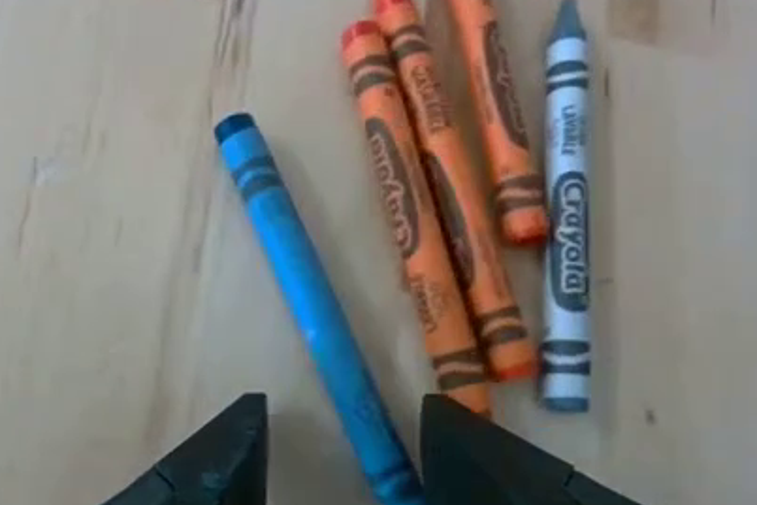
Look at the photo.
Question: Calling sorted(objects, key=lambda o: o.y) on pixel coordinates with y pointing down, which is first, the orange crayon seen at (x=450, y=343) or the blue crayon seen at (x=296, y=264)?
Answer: the blue crayon

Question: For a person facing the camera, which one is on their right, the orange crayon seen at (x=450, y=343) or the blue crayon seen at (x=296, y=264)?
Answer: the blue crayon

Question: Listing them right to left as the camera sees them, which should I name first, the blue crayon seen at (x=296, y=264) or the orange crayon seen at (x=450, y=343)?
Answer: the orange crayon

